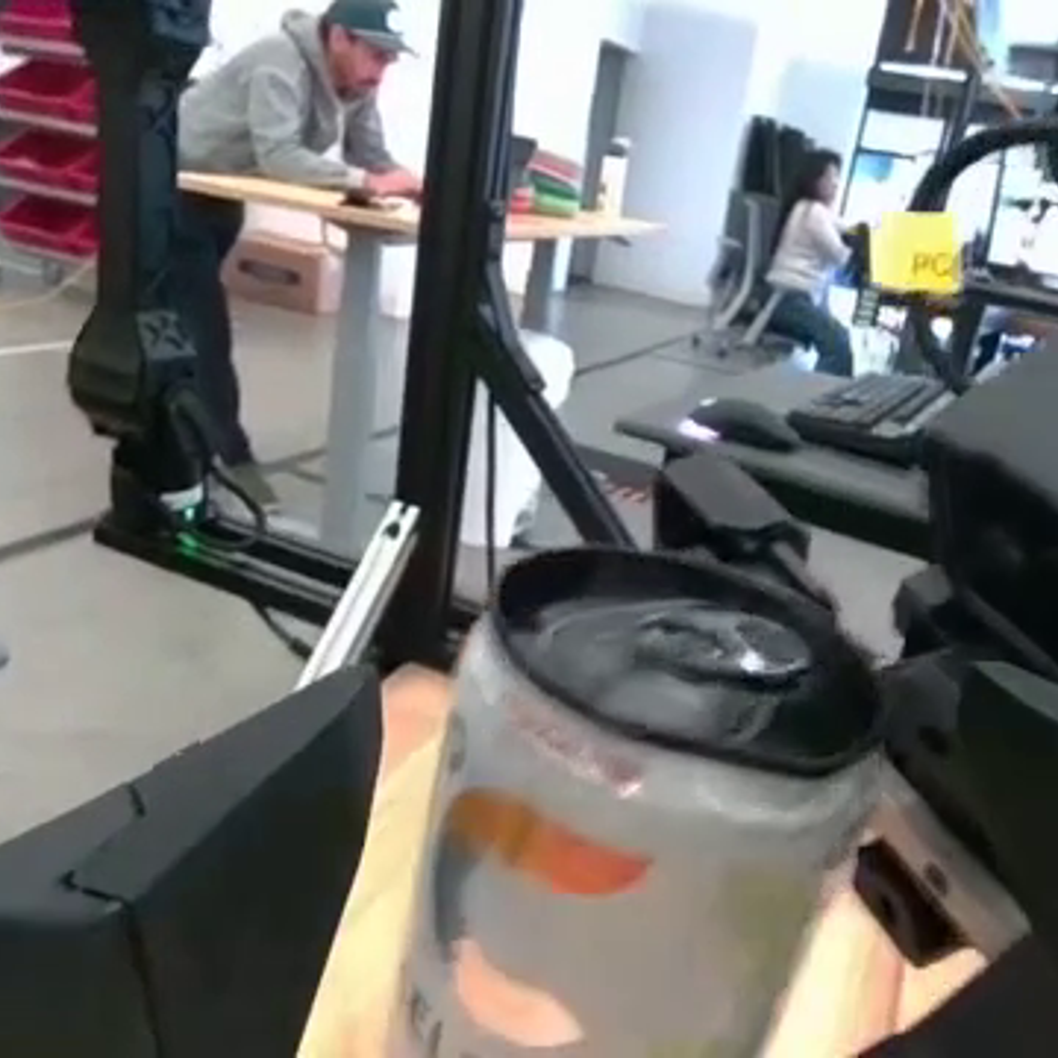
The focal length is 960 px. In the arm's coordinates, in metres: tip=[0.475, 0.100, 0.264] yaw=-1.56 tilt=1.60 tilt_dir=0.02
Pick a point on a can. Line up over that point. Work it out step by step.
Can: at (662, 745)
Spot straight below the gripper: (684, 695)
Gap right in the image ≈ -0.003 m
Gap up in the image ≈ -0.008 m
Image right, in the arm's axes = (cos(yaw), sin(yaw)) = (cos(-1.56), sin(-1.56)) = (0.011, -1.000)
Image up, in the arm's axes = (-sin(yaw), cos(yaw)) = (1.000, 0.011)
Move = gap right * image right + gap up * image up = -0.003 * (0.011, -1.000) + (-0.008) * (1.000, 0.011) = (-0.008, 0.003) m
New position = tip + move = (0.475, 0.100) + (-0.008, 0.003) = (0.467, 0.103) m
Distance to move = sqrt((-0.008)^2 + 0.003^2) = 0.009 m
Lined up before the move (within 0.02 m)? 0.009 < 0.02, so yes
